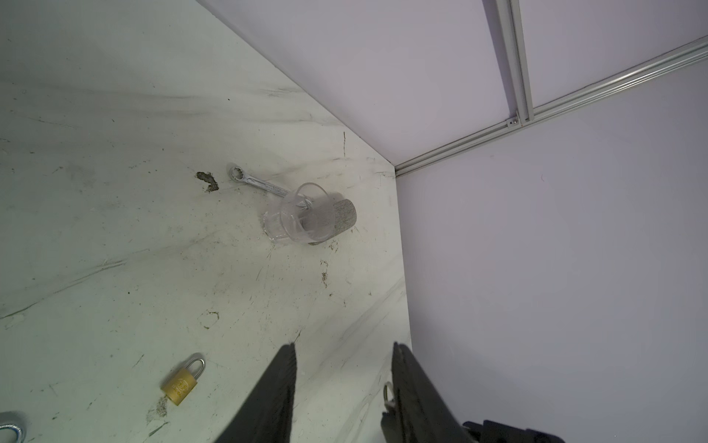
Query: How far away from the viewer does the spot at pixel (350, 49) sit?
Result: 498 mm.
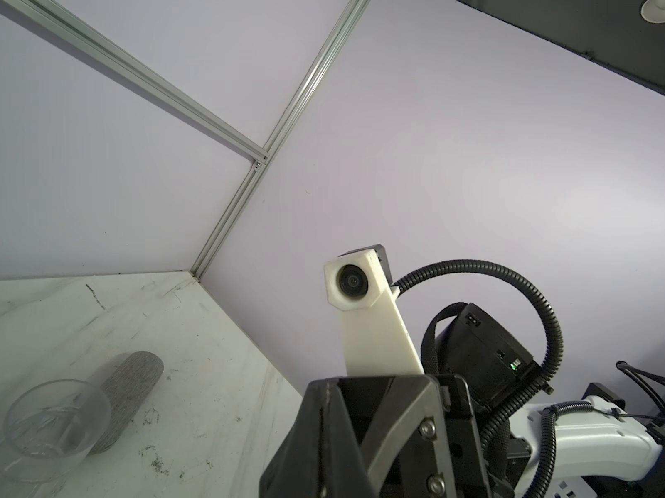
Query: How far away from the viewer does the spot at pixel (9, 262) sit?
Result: 451 mm.
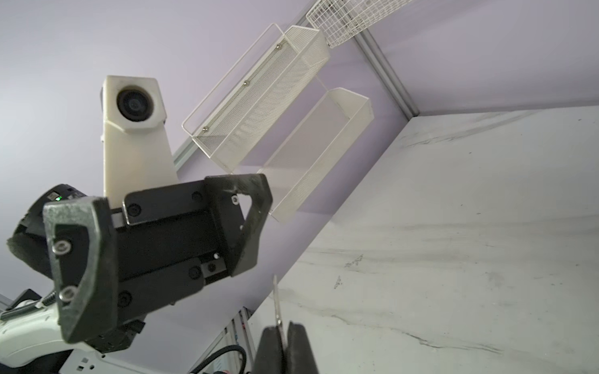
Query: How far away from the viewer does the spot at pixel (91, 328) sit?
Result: 121 mm.
